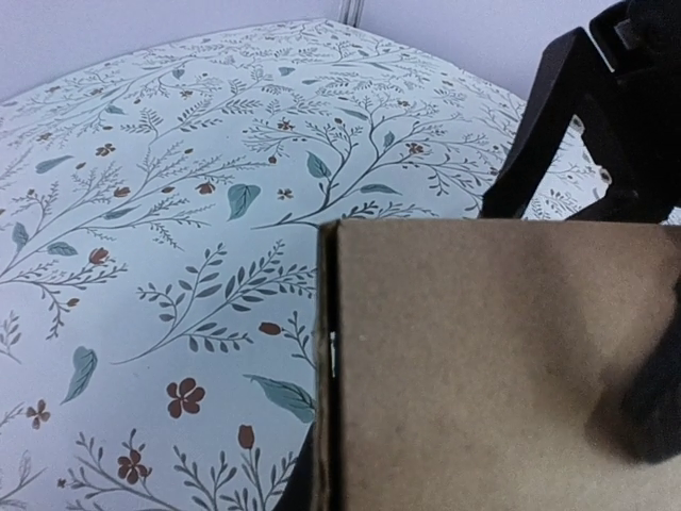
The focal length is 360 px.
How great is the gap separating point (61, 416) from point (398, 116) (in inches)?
13.11

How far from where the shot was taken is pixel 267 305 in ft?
0.535

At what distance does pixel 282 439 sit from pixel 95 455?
0.075 meters

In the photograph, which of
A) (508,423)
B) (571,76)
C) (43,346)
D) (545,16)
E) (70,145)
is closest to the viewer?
(508,423)

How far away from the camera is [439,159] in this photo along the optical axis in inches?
10.97

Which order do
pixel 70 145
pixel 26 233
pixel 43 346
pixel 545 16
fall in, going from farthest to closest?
1. pixel 545 16
2. pixel 70 145
3. pixel 26 233
4. pixel 43 346

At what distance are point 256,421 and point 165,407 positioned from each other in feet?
0.122

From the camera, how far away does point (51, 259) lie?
15.6cm

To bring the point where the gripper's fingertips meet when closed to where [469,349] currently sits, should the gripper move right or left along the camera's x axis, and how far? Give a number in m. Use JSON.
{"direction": "right", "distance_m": 0.018}

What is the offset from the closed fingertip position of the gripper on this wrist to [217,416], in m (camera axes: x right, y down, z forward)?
(-0.047, 0.011, 0.032)

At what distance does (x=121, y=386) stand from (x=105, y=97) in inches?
11.71

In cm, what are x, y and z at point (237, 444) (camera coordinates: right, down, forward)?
(-3.7, 7.2, 11.9)

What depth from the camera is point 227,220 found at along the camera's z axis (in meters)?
0.196

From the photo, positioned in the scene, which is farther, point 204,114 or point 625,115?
point 204,114

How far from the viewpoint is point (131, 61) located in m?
0.357

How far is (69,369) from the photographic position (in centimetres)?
12.2

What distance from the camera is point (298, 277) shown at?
0.581 ft

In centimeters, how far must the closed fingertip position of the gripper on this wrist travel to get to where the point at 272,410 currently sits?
4.7

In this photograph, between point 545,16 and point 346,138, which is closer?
point 346,138

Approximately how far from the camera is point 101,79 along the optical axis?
314 millimetres

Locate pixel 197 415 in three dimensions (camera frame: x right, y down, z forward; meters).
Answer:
(-0.054, 0.064, 0.123)

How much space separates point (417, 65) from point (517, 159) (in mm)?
445

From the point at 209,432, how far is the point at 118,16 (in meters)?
0.482

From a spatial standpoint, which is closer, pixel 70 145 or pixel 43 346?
pixel 43 346

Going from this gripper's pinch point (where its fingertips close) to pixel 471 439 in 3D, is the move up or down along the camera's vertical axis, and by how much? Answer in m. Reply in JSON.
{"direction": "up", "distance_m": 0.027}

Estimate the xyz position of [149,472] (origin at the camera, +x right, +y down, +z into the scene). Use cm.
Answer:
(-6.9, 8.1, 10.4)

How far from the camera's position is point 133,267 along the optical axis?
0.537 feet
